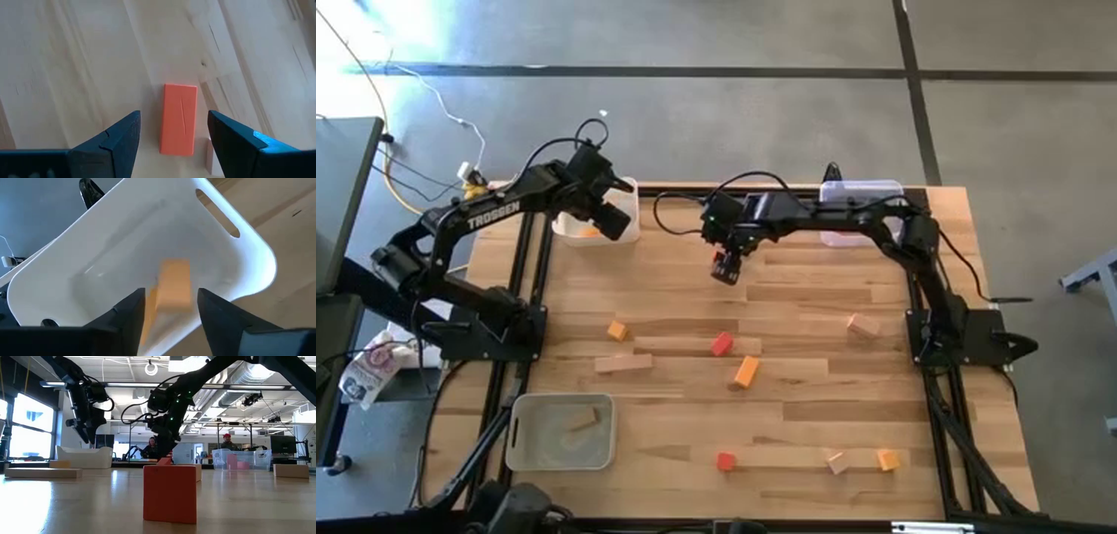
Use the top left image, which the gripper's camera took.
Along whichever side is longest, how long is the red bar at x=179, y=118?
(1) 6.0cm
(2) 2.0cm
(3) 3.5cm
1
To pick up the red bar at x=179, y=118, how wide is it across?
2.8cm.
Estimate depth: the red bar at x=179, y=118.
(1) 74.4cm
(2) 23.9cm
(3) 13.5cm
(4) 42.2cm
3
